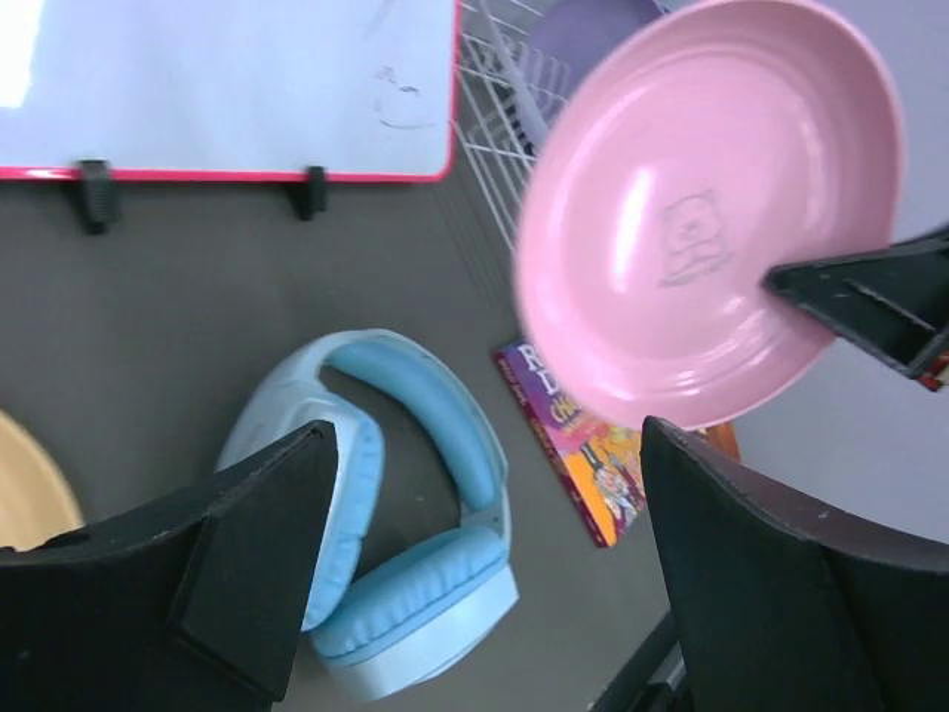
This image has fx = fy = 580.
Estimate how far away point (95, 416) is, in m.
0.28
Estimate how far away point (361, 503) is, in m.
0.27
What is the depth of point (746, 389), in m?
0.30
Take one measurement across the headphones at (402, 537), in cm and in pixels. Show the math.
True size ≈ 17.9 cm
Endpoints: (301, 348), (465, 654)
Size in pixels = √((465 - 301)² + (654 - 348)²) = 347 px
